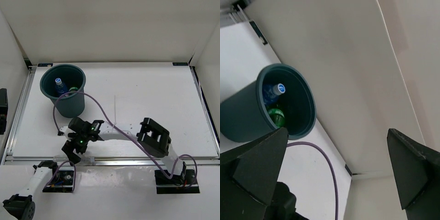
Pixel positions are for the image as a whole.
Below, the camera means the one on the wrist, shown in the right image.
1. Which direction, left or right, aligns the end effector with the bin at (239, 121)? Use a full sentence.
Aligning the TCP with the bin at (239, 121) requires a shift to the left.
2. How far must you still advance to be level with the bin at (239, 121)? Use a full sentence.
The fingertips would draw level with the bin at (239, 121) after a forward move of 8.3 inches.
